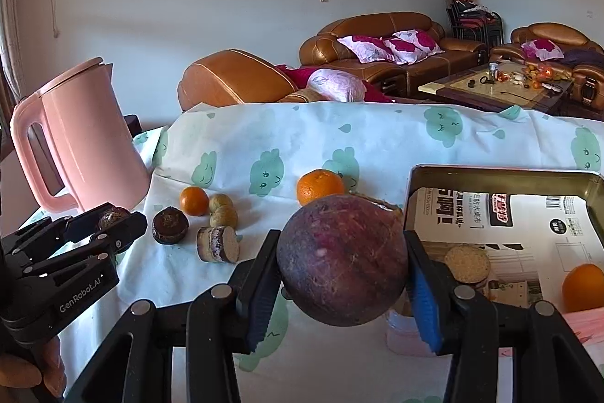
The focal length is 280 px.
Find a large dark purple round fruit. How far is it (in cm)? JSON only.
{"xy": [343, 257], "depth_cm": 8.4}
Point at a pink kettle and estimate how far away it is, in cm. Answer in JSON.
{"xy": [100, 165], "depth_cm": 27.7}
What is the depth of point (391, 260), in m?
0.089
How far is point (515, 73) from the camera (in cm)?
170.7
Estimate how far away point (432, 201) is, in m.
0.252
